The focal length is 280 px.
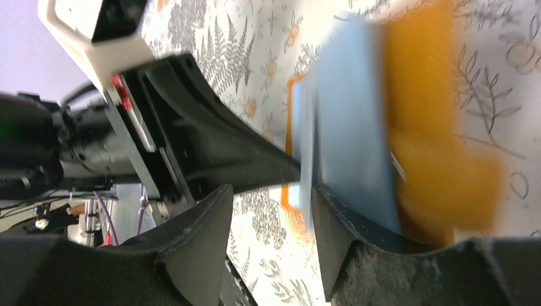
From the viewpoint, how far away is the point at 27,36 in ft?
1.803

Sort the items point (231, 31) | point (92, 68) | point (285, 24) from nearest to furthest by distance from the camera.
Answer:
point (92, 68)
point (285, 24)
point (231, 31)

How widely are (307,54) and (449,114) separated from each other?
0.372 ft

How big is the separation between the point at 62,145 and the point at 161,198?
86mm

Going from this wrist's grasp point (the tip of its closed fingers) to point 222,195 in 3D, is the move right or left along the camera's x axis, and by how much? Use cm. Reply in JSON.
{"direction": "left", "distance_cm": 2.2}

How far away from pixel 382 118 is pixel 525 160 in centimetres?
5.9

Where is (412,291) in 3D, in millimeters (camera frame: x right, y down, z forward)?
(25, 24, 48)

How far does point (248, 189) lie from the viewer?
0.200 m

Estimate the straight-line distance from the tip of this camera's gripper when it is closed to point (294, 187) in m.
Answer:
0.064

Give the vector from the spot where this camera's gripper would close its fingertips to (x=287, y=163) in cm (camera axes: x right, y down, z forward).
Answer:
(1.1, -1.3, 4.1)

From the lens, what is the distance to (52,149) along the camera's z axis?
0.623 ft

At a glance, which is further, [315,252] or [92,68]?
[315,252]

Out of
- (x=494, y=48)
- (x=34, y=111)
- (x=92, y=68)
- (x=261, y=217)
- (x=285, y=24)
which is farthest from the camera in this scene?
(x=261, y=217)

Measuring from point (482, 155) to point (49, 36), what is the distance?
758 millimetres

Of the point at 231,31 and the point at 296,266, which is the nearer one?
the point at 296,266

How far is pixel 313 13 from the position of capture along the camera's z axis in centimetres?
20.6

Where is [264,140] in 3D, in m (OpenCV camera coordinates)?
(-0.006, -0.011, 0.198)

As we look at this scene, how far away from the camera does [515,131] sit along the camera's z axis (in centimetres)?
11.5

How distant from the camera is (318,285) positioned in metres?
0.197

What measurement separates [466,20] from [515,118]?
5.1 centimetres

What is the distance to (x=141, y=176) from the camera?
18.6 centimetres

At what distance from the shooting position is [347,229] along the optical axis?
8.4 cm

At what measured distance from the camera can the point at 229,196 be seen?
0.443 feet

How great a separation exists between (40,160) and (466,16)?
26.4 cm

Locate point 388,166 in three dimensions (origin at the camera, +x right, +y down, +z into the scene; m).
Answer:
(0.057, 0.005, 0.136)

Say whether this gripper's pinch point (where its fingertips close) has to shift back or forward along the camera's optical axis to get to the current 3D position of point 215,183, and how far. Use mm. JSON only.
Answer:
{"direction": "forward", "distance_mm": 53}
